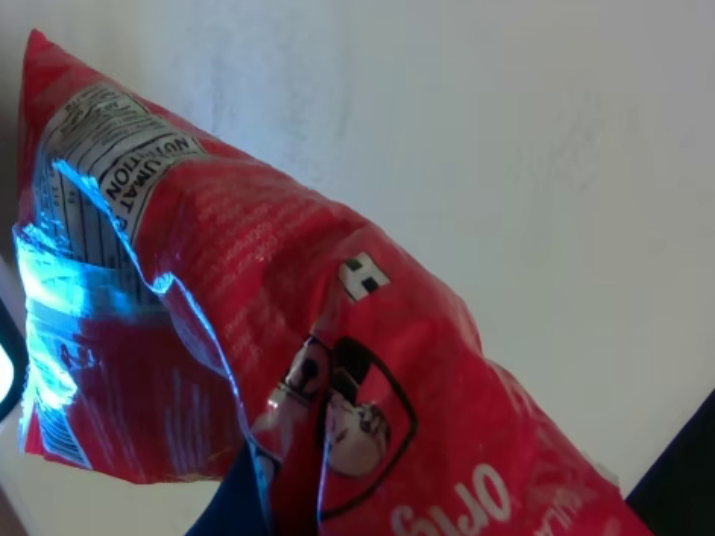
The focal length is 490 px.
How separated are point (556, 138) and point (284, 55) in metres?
0.089

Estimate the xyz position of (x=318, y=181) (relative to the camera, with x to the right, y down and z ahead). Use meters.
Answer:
(-0.014, -0.030, 0.169)

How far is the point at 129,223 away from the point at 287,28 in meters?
0.089

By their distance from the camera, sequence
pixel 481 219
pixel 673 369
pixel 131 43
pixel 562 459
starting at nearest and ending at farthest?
pixel 562 459
pixel 131 43
pixel 481 219
pixel 673 369

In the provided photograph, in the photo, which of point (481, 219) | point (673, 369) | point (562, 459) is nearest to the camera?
point (562, 459)

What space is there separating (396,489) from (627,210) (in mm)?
152

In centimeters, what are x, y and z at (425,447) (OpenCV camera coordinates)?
(0.8, 2.2, 6.2)

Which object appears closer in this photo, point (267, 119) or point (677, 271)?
point (267, 119)

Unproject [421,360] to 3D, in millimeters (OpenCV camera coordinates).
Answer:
(8, 13, 68)

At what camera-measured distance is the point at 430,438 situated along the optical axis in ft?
0.204

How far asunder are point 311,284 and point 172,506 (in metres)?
0.274

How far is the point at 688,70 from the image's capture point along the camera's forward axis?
15.3cm

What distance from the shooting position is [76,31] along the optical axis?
139 mm

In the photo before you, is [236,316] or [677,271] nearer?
[236,316]

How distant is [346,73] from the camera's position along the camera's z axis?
0.490ft

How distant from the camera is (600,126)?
6.37 inches

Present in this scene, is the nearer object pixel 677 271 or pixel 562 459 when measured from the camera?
pixel 562 459

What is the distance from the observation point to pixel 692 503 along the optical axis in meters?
0.274

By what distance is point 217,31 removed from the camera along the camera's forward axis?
141 millimetres

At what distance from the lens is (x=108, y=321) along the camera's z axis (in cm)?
9.6

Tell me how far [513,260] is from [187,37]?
13.5 cm

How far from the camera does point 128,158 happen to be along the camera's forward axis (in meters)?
0.086

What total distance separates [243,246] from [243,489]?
0.117 feet
